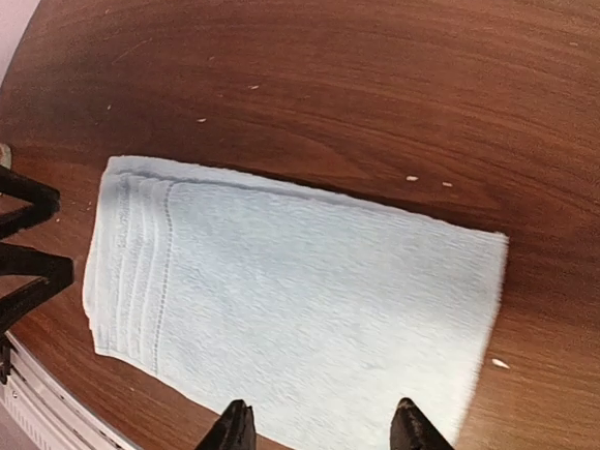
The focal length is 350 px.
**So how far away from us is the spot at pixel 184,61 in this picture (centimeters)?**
26.7

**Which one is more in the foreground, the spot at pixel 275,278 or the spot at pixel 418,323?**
spot at pixel 418,323

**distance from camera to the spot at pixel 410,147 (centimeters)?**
20.3

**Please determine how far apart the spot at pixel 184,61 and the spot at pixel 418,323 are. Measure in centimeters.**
26.9

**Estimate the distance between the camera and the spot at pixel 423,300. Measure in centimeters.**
18.9

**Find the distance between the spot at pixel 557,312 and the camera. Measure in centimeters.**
16.5

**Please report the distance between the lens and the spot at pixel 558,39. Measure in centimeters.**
17.4

